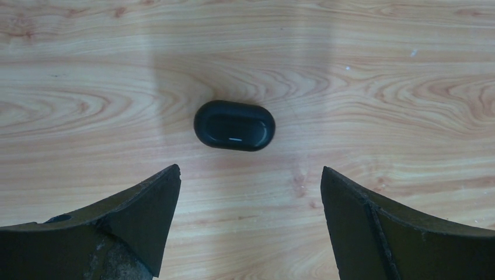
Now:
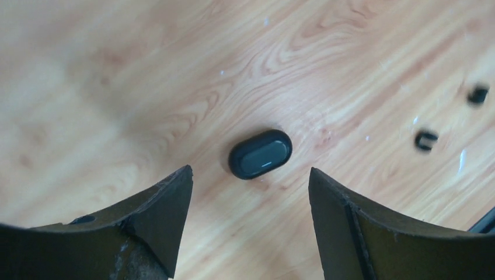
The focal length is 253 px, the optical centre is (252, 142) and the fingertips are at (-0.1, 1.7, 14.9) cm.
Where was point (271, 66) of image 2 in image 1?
[386, 94]
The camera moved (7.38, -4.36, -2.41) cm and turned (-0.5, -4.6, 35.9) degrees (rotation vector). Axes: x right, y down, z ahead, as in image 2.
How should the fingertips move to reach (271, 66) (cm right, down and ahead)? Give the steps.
In image 1: (386, 94)
Lens distortion: small
Corrected for the turn = (386, 94) rotated by (0.5, 4.6, -35.9) degrees = (355, 11)
Parallax in x = 355 - 271 = 84 px
Pixels from centre = 355 - 252 = 103 px
Depth = (focal length * move right - pixels from centre * move ahead) / parallax = (253 * 7.38 - 103 * (-2.41)) / 84 = (1867.14 - (-248.23)) / 84 = 2115.37 / 84 = 25.2 cm
Right of the camera = (x - centre x) * depth / focal length = (271 - 252) * 25.2 / 253 = 1.9 cm
Down from the camera = (y - centre y) * depth / focal length = (66 - 142) * 25.2 / 253 = -7.6 cm
From the fingertips = (right, down, depth) - fingertips = (1.9, -7.6, 25.2) - (-0.1, 1.7, 14.9) = (2.0, -9.3, 10.3) cm
Between the fingers? no
